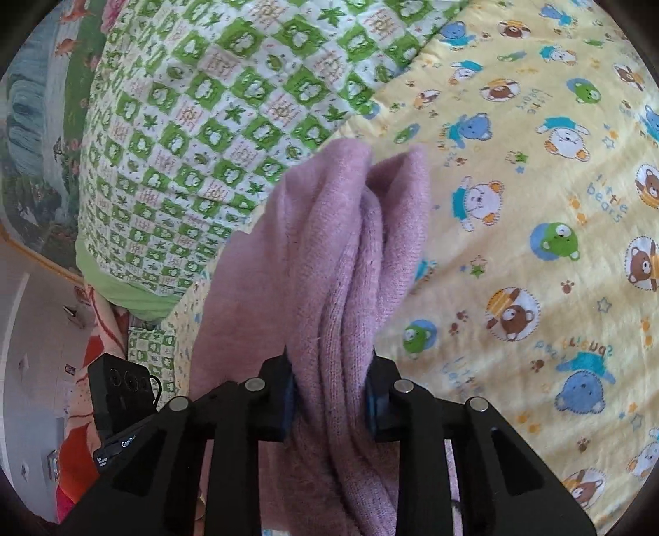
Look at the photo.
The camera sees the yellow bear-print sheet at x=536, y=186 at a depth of 4.0 in.
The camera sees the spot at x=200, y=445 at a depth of 2.5 in.
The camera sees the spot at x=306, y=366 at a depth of 3.5 in.
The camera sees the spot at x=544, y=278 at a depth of 3.8 in.
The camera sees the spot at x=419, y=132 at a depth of 6.9 in.
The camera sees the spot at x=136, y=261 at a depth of 17.7 in.
